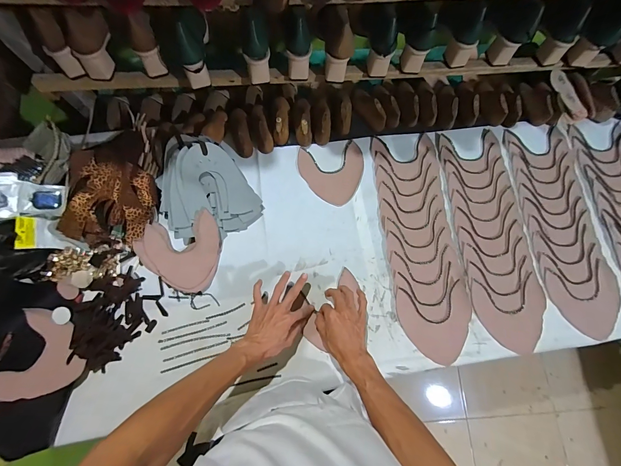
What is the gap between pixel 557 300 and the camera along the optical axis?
67.8cm

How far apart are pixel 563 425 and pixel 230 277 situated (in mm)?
1644

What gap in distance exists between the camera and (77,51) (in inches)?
23.49

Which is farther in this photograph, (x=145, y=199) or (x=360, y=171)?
(x=360, y=171)

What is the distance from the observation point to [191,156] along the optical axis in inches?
25.60

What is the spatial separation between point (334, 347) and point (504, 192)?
1.928 feet

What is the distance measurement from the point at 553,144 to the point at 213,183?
896mm

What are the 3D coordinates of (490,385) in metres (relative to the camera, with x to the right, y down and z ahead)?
(0.815, 0.693, 1.335)

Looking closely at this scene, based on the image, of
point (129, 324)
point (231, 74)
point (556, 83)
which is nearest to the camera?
point (129, 324)

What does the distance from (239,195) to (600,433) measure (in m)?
1.847

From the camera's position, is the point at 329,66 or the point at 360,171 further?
the point at 360,171

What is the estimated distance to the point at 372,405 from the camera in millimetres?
447

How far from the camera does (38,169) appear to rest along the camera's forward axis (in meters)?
0.674

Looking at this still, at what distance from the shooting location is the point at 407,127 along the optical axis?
78.1cm

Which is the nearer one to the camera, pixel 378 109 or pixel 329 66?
pixel 329 66

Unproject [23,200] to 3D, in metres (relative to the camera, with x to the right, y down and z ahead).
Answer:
(-0.632, -0.072, 0.648)

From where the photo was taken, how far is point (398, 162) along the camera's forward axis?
76.4 centimetres

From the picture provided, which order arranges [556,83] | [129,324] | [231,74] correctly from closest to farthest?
[129,324]
[231,74]
[556,83]

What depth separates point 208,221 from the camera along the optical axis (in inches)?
26.51

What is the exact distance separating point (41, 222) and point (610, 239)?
51.69 inches

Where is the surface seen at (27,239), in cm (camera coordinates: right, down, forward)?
(-57.6, 1.3, 59.9)

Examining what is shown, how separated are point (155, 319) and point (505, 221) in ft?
2.795

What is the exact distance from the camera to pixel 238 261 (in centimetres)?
68.3
